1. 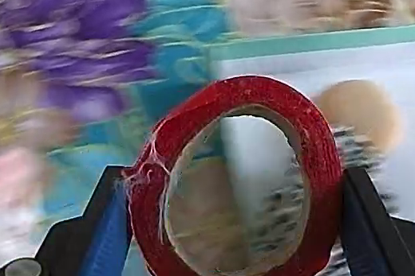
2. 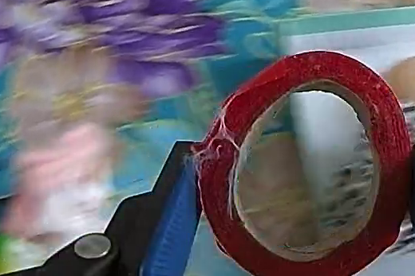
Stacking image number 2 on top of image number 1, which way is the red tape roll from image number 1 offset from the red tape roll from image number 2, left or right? left
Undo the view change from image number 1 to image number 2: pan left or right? right
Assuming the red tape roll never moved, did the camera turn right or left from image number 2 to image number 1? right
